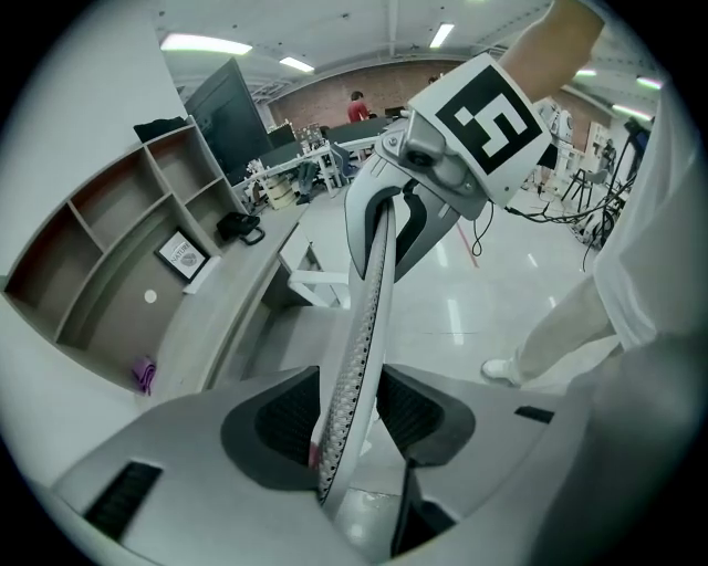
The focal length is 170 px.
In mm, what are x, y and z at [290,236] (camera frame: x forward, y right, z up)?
(648, -254, 194)

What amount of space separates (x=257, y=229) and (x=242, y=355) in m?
0.657

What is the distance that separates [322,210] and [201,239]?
2025mm

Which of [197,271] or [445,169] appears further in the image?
[197,271]

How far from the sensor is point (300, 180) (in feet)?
8.857

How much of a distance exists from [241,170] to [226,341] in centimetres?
351.4

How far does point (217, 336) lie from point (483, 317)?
1.275 meters

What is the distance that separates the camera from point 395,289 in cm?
118.1

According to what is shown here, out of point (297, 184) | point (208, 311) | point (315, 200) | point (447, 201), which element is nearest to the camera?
point (447, 201)

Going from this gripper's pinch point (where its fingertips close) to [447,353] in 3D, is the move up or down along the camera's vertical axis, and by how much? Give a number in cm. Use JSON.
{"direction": "down", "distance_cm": 33.9}

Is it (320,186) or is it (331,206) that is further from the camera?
(320,186)

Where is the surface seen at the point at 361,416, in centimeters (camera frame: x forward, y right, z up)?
(7.9, 0.5, -7.5)

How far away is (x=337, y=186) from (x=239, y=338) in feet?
10.249

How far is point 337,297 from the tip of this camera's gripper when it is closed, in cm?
106.7

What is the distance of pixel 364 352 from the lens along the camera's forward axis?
0.327ft

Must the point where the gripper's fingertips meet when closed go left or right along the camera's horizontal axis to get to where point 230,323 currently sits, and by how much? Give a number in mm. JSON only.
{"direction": "left", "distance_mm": 319}

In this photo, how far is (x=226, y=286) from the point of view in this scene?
1.554 ft

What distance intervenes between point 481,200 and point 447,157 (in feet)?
0.156

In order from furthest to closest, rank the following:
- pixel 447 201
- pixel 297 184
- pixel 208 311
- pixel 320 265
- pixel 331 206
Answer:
pixel 297 184 > pixel 331 206 > pixel 320 265 > pixel 208 311 > pixel 447 201

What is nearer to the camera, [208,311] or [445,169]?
[445,169]

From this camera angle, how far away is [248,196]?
342.7cm

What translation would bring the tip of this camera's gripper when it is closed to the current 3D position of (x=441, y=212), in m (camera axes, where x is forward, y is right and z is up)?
(0.013, 0.066, 0.112)

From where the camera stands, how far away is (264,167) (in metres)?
2.338

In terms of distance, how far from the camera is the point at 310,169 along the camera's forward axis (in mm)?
2643

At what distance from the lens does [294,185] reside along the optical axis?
309.8cm

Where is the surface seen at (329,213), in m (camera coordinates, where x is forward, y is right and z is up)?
(2.226, -0.328, 0.971)

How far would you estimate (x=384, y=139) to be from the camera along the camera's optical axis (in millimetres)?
97
